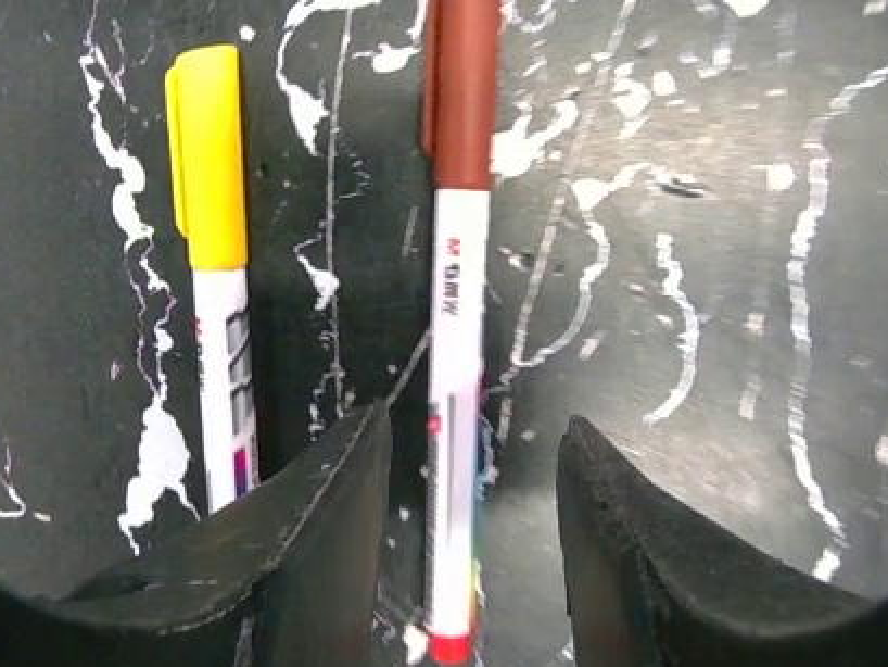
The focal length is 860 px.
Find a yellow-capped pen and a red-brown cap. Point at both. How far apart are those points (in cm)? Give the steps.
Yellow-capped pen: pixel (203, 79), depth ~ 15.7 cm
Red-brown cap: pixel (463, 9), depth ~ 15.8 cm
Difference in the image plane ~ 5.0 cm
Depth difference = 15.8 - 15.7 = 0.1 cm
Straight-line distance = sqrt(difference in the image plane**2 + depth difference**2) = sqrt(5.0**2 + 0.1**2) = 5.0 cm
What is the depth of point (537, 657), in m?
0.191
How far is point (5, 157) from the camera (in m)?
0.168
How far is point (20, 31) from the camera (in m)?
0.164
